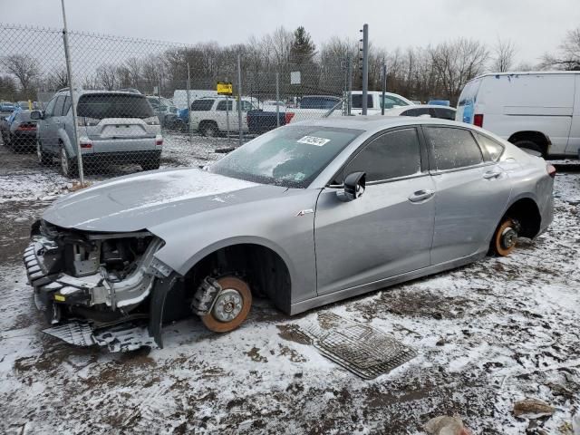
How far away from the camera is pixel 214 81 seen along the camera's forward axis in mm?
16188

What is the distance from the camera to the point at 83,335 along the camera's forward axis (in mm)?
2766

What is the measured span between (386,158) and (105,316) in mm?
2358

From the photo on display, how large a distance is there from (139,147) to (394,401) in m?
7.53

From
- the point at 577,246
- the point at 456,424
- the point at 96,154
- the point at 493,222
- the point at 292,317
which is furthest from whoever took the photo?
the point at 96,154

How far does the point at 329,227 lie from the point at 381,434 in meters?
1.40

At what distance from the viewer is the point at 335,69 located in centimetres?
1113

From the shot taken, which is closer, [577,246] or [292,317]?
[292,317]

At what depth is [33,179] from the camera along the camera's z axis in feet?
28.6

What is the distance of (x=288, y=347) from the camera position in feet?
9.64

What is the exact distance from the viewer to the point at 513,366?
2.76 m

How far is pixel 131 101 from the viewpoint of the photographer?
862cm

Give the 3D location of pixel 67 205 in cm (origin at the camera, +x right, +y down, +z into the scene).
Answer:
(-163, -9, 325)

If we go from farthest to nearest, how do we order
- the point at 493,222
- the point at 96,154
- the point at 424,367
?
the point at 96,154 → the point at 493,222 → the point at 424,367

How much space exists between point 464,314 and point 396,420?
4.67 ft

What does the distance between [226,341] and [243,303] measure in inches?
11.1

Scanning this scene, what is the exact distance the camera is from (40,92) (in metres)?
14.1

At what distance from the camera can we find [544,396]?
2.48 metres

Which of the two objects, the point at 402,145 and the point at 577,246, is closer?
the point at 402,145

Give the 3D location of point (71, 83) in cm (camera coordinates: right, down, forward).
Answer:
(-350, -214, 709)

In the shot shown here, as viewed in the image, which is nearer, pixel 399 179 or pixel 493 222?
pixel 399 179

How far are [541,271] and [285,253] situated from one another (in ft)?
9.33

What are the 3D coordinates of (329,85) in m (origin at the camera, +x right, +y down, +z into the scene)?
(1.04, -3.47, 11.69)
